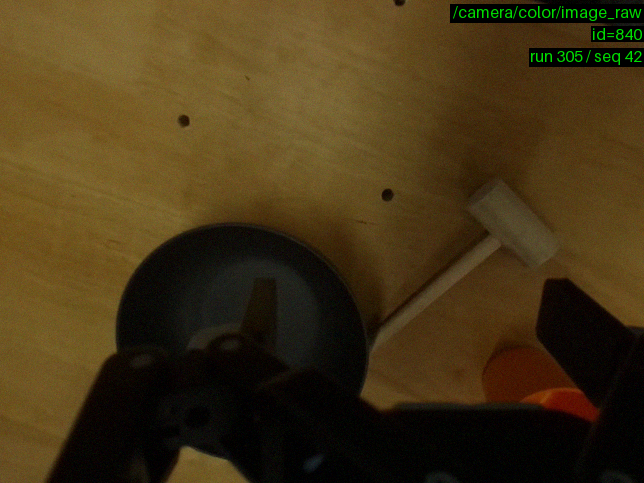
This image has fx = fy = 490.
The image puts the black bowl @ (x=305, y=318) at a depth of 0.388 metres.
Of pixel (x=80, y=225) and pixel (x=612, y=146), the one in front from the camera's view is pixel (x=612, y=146).
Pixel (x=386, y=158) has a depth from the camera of 0.357 metres.
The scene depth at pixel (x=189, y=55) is 0.356 metres.
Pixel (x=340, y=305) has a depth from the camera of 0.350 metres.
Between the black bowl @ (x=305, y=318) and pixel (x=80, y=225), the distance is 0.194 metres.
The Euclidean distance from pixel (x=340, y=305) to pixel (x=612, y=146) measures 0.217 metres.
